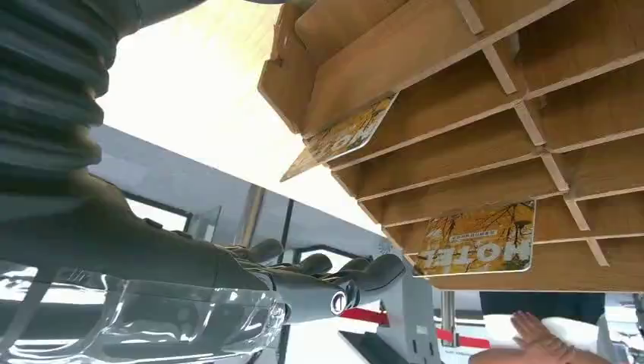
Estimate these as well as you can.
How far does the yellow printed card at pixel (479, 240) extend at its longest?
5.2 cm
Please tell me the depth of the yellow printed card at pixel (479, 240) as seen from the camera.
15.2 cm
